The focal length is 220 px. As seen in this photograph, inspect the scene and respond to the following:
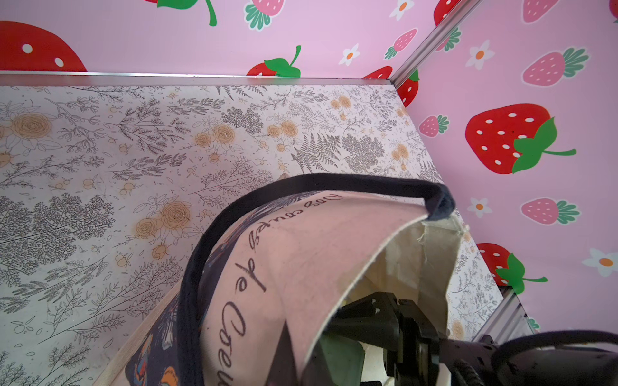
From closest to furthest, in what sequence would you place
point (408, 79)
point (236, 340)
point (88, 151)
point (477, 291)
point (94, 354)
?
point (236, 340)
point (94, 354)
point (88, 151)
point (477, 291)
point (408, 79)

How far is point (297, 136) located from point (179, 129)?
0.757 feet

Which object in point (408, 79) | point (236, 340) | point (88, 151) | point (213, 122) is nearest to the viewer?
point (236, 340)

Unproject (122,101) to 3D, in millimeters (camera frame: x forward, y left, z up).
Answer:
(362, 300, 157)

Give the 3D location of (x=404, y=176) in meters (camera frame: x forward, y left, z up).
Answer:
(0.591, -0.282, 0.061)

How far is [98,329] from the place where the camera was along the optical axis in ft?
0.871

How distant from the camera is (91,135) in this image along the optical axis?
0.328m

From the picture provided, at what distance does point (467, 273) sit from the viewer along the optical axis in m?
0.576

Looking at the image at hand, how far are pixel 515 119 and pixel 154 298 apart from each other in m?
0.860

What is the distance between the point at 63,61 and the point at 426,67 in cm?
87.1

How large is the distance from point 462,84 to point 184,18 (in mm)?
716

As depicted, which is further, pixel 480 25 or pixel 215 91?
pixel 480 25

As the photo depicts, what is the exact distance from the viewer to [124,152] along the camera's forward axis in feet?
1.110

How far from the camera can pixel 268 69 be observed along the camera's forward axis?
495 millimetres

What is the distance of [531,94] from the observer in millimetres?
524

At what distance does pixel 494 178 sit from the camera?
0.619 meters

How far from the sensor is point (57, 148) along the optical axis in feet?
1.002

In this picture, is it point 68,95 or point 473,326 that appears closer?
point 68,95

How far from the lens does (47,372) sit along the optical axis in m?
0.239

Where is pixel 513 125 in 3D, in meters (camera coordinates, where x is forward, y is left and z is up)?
(0.562, -0.551, 0.183)

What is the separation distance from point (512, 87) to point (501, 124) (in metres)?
0.083

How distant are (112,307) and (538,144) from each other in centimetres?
90.6
